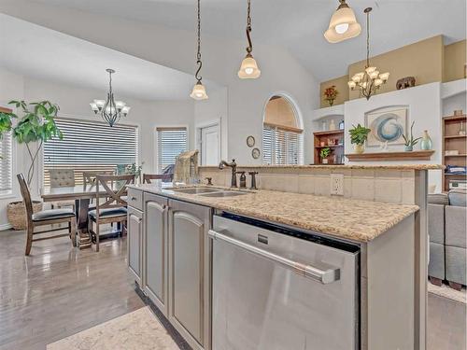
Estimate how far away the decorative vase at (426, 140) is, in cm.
477.3
